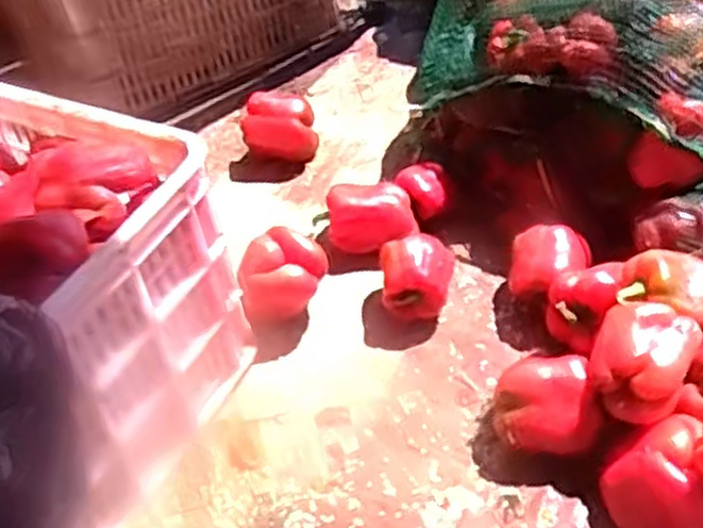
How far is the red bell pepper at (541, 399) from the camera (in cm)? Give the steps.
Edge pixels: (491, 416), (603, 416)
Real span ≈ 11.2 cm
Apparent span = 603 − 491 = 112 px
Focal length ≈ 820 px
Distance from the camera = focal length × real span / apparent span = 820 × 11.2 / 112 = 82.0 cm
